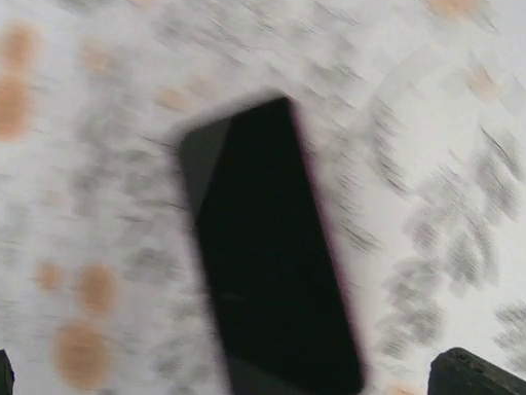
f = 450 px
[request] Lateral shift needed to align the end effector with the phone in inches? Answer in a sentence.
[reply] I'd say 1.1 inches to the right.
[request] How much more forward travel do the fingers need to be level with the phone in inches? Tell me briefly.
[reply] 4.7 inches forward.
